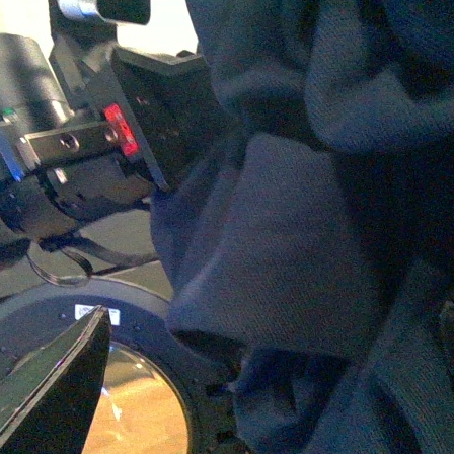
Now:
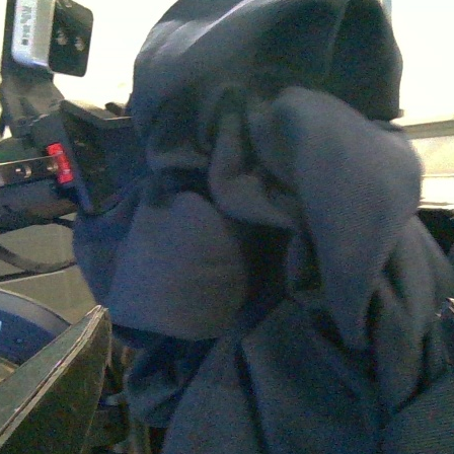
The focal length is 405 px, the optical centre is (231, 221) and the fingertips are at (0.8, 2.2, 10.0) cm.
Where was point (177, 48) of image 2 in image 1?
out of view
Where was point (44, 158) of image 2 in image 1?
[98, 125]
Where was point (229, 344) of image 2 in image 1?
[368, 369]
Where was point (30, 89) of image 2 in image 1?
[89, 50]
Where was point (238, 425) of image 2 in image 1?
out of view
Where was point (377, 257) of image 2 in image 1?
out of view
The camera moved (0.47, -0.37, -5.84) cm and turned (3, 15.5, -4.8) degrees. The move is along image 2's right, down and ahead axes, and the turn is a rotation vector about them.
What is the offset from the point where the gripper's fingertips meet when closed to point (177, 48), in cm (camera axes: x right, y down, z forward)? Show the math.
Match in image 1: out of view, so can't triangulate
Estimated depth ≈ 15.0 cm
Right of the camera = (x − centre x) × depth ÷ focal length = (177 − 231) × 15.0 ÷ 405 = -2.0 cm
Down from the camera = (y − centre y) × depth ÷ focal length = (48 − 221) × 15.0 ÷ 405 = -6.4 cm
Offset = (right, down, depth) − fingertips = (-2.0, -6.4, 15.0) − (0.8, 2.2, 10.0) = (-2.8, -8.6, 5.0) cm
Between the fingers? no
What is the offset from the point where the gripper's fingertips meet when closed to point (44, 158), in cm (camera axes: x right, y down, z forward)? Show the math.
Match in image 1: (98, 125)
Lens distortion: small
Without the rotation = (98, 125) rotated by (-3, -15.5, 4.8) degrees = (-27, 119)
Disparity in x = -27 − 44 = -71 px
Pixels from centre = -27 − 231 = -258 px
Depth = (focal length × move right − pixels from centre × move ahead) ÷ disparity = (405 × 0.47 − (-258) × (-5.84)) ÷ (-71) = (190.35 − 1506.72) ÷ (-71) = -1316.37 ÷ (-71) = 18.5 cm
Right of the camera = (x − centre x) × depth ÷ focal length = (44 − 231) × 18.5 ÷ 405 = -8.5 cm
Down from the camera = (y − centre y) × depth ÷ focal length = (158 − 221) × 18.5 ÷ 405 = -2.9 cm
Offset = (right, down, depth) − fingertips = (-8.5, -2.9, 18.5) − (0.8, 2.2, 10.0) = (-9.3, -5.1, 8.5) cm
Between the fingers? no
